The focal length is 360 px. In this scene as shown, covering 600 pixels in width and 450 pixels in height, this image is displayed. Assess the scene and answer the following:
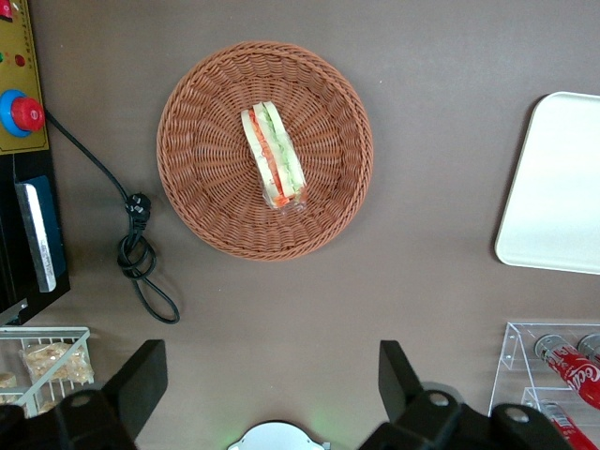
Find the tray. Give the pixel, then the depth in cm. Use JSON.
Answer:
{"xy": [558, 187], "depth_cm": 55.4}

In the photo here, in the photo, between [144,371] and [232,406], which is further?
[232,406]

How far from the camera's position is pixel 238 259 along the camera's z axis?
0.592 metres

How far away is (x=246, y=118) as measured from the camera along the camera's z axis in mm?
485

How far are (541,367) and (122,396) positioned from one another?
746mm

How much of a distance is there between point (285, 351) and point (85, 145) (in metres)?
0.461

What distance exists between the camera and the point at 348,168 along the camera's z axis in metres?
0.520

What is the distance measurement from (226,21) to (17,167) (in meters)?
0.334

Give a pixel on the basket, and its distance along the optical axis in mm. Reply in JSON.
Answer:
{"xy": [202, 201], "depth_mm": 541}

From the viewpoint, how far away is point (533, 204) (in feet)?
1.842

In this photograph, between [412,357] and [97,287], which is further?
[412,357]

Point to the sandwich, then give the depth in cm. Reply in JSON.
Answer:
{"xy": [273, 155], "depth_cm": 45.2}

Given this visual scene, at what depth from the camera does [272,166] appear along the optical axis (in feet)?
1.467

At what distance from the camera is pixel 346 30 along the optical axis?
0.494 meters

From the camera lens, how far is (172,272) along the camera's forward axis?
60.0cm

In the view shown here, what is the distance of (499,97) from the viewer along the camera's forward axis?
518mm

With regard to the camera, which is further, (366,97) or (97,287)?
(97,287)

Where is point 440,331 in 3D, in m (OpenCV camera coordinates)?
(0.240, 0.177, 0.631)

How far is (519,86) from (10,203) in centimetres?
69.9

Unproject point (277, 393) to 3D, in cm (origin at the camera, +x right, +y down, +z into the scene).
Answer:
(-4.7, 30.3, 67.1)
